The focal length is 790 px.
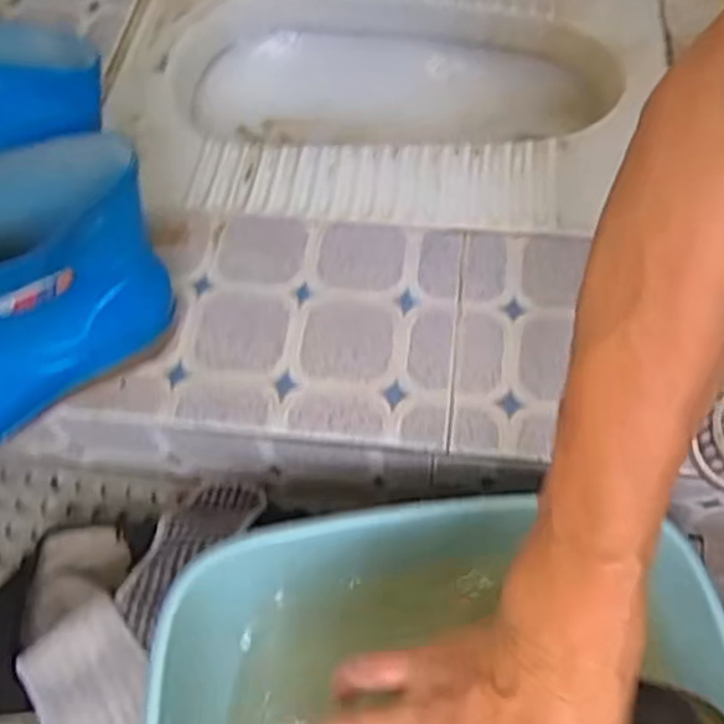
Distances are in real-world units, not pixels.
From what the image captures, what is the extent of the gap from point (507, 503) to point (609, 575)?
0.573ft

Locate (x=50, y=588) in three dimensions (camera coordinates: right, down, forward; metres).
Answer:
(-0.213, 0.155, 0.554)

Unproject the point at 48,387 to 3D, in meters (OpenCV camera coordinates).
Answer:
(-0.200, 0.016, 0.515)

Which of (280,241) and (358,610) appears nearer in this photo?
(358,610)

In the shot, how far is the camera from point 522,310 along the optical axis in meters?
0.553

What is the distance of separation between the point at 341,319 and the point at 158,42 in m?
0.388

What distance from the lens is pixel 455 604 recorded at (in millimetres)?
502

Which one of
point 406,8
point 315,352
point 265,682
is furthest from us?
point 406,8

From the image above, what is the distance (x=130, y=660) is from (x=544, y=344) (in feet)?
1.104

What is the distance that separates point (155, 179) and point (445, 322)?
0.277 meters

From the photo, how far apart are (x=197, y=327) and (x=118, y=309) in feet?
0.228

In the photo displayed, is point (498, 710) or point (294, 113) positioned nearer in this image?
point (498, 710)

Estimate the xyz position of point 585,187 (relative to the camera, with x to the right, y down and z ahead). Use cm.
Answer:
(17.3, -13.5, 60.2)

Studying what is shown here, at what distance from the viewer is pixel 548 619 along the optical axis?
0.305m

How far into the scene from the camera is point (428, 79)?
79.6 centimetres

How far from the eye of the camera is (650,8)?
714 mm

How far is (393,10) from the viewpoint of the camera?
2.518 ft

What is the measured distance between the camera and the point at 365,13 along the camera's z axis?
77.4 centimetres

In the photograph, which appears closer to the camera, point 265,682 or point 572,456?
point 572,456

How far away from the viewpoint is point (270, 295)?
0.579 m

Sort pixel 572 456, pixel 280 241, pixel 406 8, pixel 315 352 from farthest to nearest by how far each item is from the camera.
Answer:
pixel 406 8 → pixel 280 241 → pixel 315 352 → pixel 572 456

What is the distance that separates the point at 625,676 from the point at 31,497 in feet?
1.561

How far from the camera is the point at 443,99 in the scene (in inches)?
31.72
